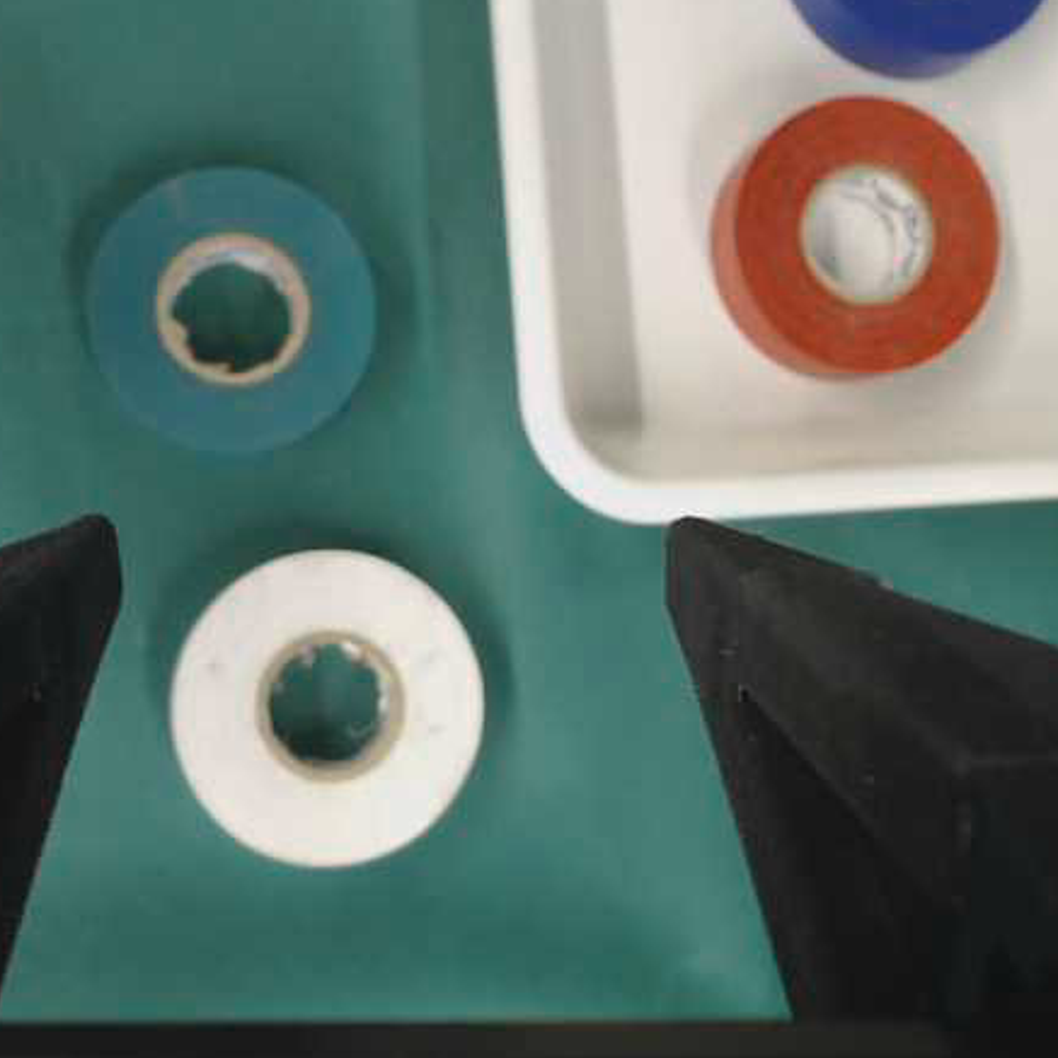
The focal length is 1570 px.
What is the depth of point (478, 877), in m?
0.392
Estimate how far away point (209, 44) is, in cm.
40.0
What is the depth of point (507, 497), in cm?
40.2
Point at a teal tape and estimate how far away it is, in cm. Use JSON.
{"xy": [173, 233], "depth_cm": 38.1}
